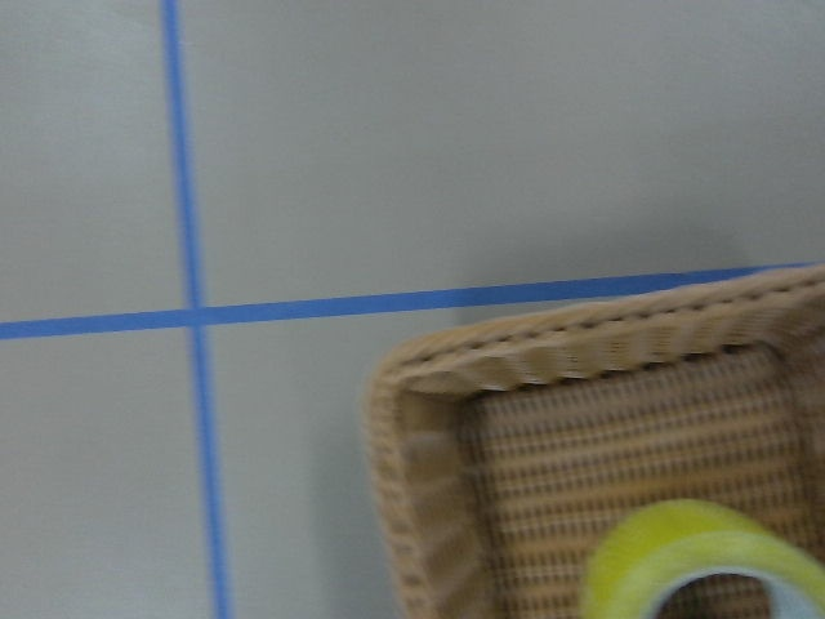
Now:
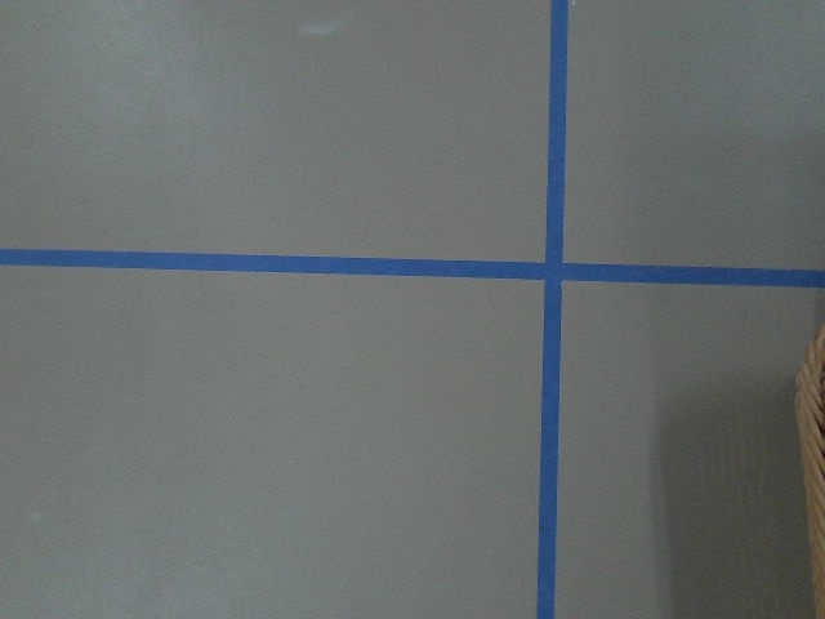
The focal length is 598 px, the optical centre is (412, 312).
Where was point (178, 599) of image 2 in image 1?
out of view
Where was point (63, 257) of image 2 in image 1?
out of view
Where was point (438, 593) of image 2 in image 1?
out of view
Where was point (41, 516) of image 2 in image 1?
out of view
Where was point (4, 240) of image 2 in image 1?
out of view
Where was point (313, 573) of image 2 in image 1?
out of view
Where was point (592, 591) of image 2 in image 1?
out of view
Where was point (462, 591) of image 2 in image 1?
out of view
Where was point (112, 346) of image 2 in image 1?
out of view
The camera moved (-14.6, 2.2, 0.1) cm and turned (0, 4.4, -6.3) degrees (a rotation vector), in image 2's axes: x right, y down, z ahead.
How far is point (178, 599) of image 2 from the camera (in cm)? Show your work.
Match in image 1: out of view, so can't triangulate
Estimated depth ~ 36.0 cm
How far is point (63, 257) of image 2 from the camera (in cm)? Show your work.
Match in image 1: out of view, so can't triangulate
Estimated depth ~ 37.0 cm
